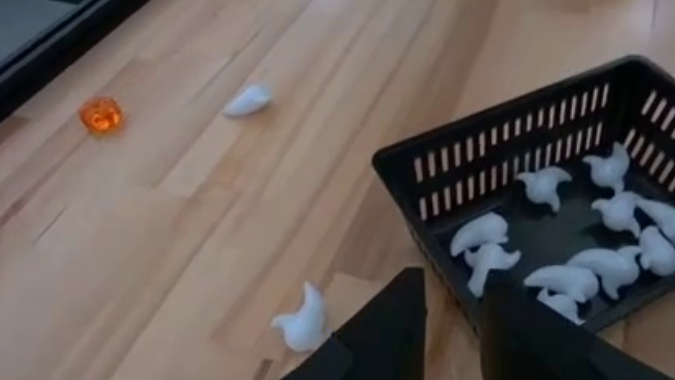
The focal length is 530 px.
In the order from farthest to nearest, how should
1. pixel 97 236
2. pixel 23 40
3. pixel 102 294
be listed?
pixel 23 40 > pixel 97 236 > pixel 102 294

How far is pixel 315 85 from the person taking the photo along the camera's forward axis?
36.2cm

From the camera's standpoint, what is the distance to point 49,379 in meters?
0.243

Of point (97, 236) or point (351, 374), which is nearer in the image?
point (351, 374)

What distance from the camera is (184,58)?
0.402m

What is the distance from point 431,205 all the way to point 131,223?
0.527ft

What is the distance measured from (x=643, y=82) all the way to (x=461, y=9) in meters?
0.182

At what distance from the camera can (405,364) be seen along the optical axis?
0.069 m

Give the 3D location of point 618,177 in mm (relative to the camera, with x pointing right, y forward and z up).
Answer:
(149, 265, 7)

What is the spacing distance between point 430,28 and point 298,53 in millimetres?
98

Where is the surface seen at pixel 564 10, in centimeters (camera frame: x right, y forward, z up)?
(17.3, 38.8, 13.7)

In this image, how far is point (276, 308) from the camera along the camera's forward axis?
0.251 m

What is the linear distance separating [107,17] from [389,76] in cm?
23.2

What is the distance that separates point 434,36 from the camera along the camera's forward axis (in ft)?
1.255

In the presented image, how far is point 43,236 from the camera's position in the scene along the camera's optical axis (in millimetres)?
301

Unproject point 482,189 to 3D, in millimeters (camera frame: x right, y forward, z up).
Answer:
(75, 267, 0)

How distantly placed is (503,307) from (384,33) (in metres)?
0.338

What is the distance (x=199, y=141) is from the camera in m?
0.337

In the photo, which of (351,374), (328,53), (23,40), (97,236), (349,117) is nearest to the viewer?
(351,374)

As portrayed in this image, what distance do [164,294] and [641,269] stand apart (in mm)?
227

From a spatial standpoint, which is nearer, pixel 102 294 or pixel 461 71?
pixel 102 294

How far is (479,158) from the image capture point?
254mm

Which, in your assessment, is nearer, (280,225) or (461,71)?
(280,225)
